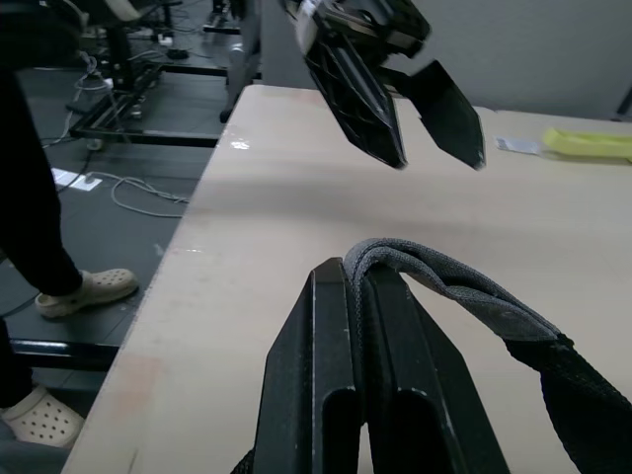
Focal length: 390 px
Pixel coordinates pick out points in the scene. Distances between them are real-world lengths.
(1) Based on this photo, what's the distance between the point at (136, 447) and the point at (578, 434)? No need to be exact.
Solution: The 3D distance between the point at (136, 447) and the point at (578, 434) comes to 20 centimetres.
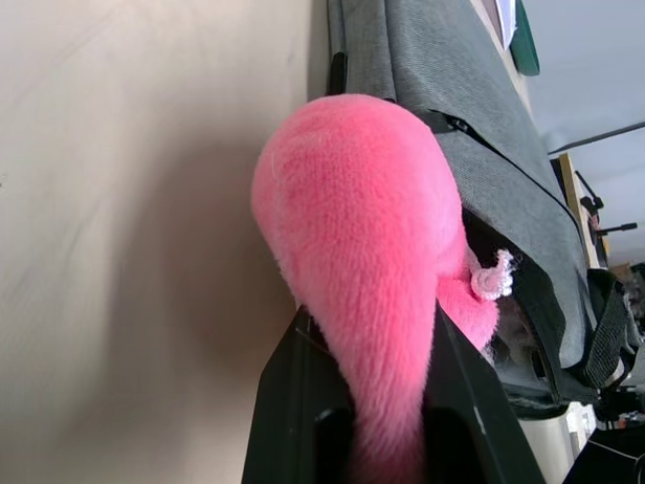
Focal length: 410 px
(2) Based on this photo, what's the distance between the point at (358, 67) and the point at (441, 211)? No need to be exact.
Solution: The 3D distance between the point at (358, 67) and the point at (441, 211) comes to 11 centimetres.
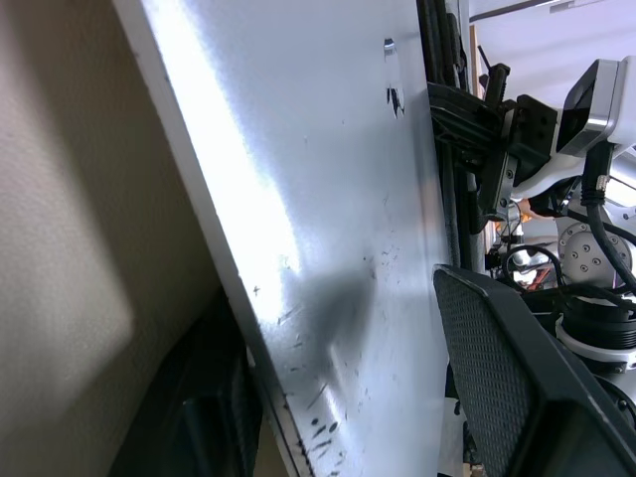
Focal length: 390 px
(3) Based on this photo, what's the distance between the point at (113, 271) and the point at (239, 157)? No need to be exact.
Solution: The 3D distance between the point at (113, 271) and the point at (239, 157) comes to 3 centimetres.
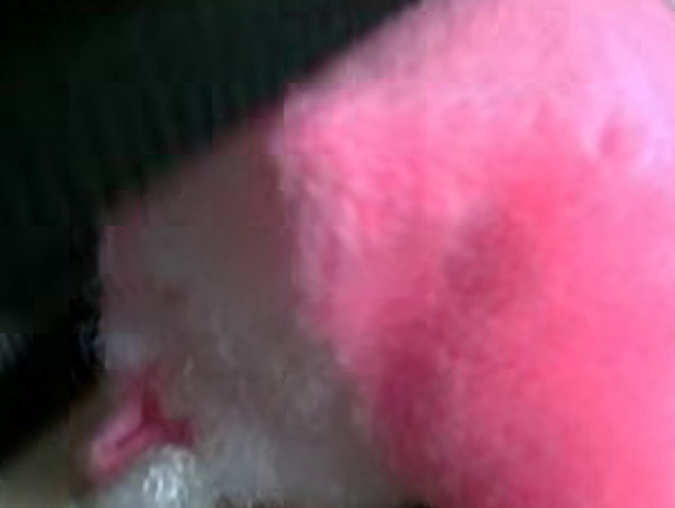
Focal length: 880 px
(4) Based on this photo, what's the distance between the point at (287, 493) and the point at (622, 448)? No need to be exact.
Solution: The 3D distance between the point at (287, 493) and the point at (622, 448) comes to 3 centimetres.
